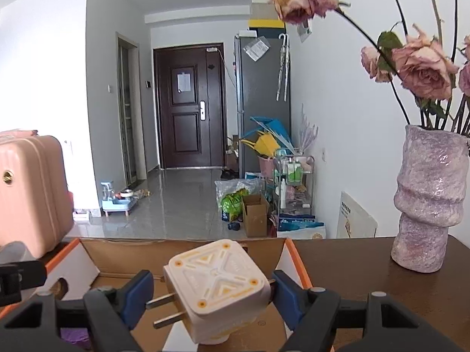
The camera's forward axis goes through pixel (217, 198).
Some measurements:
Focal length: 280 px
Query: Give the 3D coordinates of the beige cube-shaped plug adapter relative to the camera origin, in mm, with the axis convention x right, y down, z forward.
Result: (3, 32, 118)
